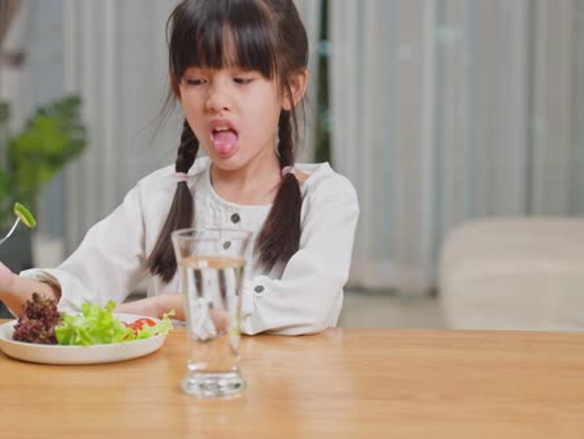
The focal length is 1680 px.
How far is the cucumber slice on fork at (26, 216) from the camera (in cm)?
165.2
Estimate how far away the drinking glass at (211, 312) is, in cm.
146.0
